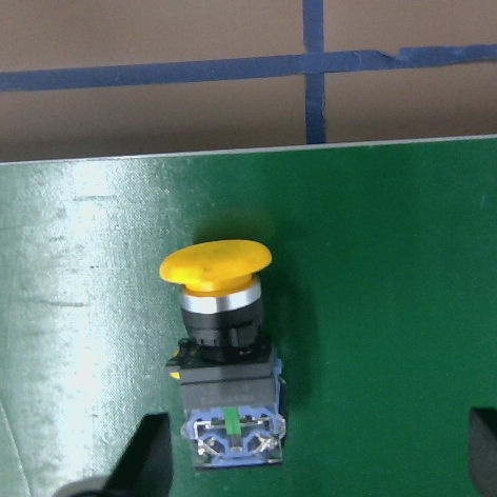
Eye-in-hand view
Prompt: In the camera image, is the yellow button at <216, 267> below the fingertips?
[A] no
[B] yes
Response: A

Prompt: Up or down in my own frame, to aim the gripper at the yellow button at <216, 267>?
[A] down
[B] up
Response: B

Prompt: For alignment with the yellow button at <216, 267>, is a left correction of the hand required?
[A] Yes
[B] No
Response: A

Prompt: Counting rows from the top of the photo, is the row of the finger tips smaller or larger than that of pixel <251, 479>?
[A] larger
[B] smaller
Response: B

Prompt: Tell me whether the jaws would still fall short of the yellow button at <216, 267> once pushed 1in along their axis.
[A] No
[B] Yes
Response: A

